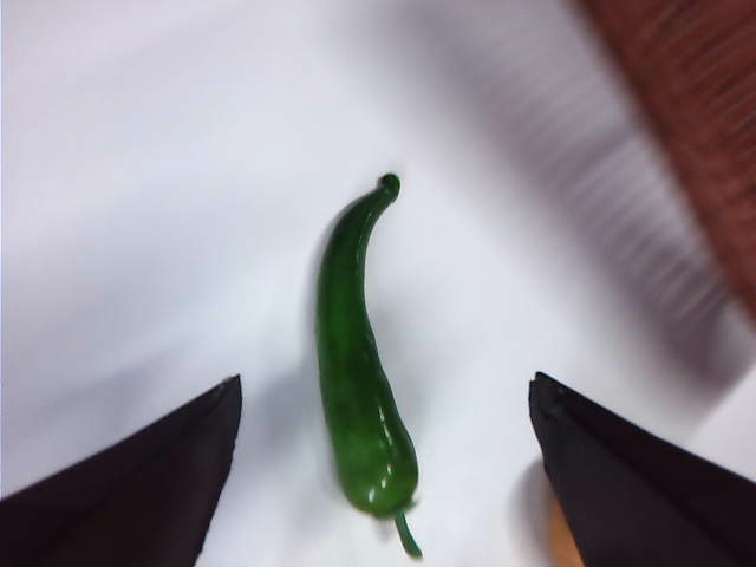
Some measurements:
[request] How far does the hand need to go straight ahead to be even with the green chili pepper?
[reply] Moving straight along its axis, the tool tip reaches the level of the green chili pepper after 3.0 inches.
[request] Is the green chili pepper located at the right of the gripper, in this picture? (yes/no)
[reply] No
